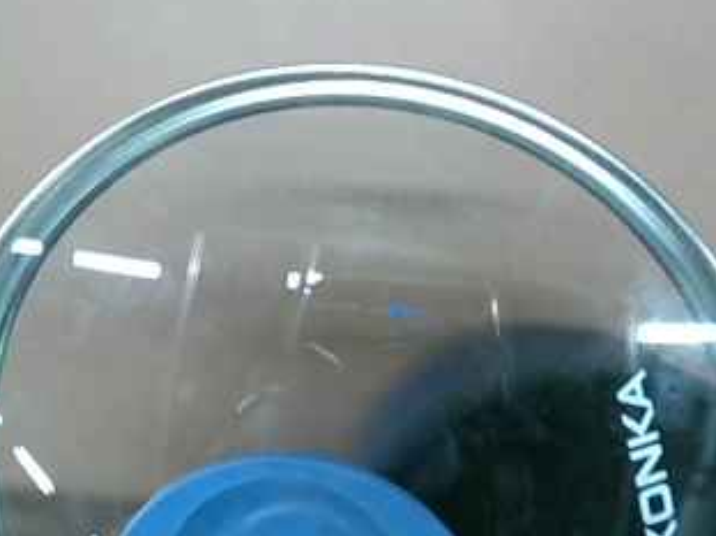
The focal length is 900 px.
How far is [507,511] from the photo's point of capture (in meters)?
0.236

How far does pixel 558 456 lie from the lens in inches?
9.00

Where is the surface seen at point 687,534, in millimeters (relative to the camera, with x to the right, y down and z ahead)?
(74, 60, 200)

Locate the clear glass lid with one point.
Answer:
(353, 383)

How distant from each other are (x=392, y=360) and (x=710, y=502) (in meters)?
0.119

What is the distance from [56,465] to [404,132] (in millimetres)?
164

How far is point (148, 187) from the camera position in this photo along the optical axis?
28.9cm

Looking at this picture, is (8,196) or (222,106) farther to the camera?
(8,196)

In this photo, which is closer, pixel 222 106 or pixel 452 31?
pixel 222 106

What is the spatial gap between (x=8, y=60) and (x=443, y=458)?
22.4 centimetres

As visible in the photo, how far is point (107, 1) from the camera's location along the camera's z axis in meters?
0.336

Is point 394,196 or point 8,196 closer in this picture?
point 394,196

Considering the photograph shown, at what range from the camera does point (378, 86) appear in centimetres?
17.6

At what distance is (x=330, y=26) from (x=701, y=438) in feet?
0.679

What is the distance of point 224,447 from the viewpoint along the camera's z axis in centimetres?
28.9

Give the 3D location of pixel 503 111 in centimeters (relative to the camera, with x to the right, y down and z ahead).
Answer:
(2.9, -3.1, 17.6)

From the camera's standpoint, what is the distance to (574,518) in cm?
22.1

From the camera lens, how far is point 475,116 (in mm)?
176
